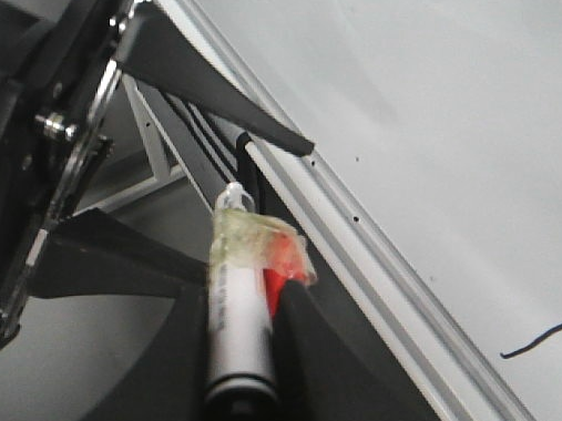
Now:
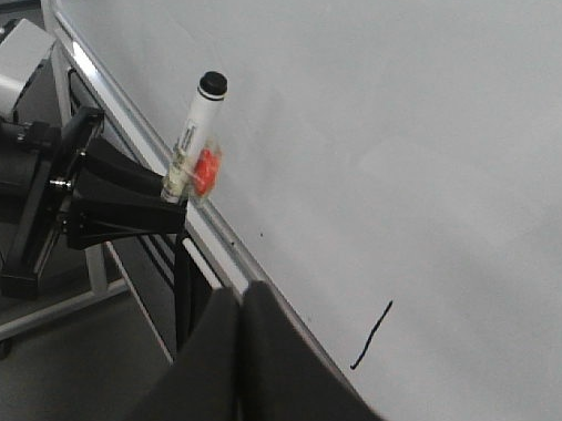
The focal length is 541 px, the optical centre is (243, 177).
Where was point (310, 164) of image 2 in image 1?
[457, 66]
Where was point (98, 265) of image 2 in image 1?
[157, 151]
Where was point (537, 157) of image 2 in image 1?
out of view
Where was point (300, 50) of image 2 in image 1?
out of view
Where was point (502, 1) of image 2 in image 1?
out of view
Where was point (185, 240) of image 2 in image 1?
[248, 145]
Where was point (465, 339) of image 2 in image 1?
out of view
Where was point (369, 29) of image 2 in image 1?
out of view
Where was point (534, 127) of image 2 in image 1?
out of view
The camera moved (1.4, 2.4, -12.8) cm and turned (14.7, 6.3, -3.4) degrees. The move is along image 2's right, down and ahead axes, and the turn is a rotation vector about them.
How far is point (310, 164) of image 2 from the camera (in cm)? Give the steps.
In image 1: (457, 66)
Lens distortion: small
Without the rotation = (457, 66) rotated by (-14.7, -6.3, 3.4) degrees = (390, 218)
Disparity in x = 390 - 310 = 80 px
Pixels from centre = 390 - 243 = 147 px
Depth = (focal length * move right - pixels from centre * move ahead) / disparity = (541 * 1.4 - 147 * (-12.8)) / 80 = (757.4 - (-1881.6)) / 80 = 2639 / 80 = 33.0 cm
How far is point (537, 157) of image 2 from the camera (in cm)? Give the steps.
In image 1: out of view, so can't triangulate
Estimated depth: about 20.8 cm
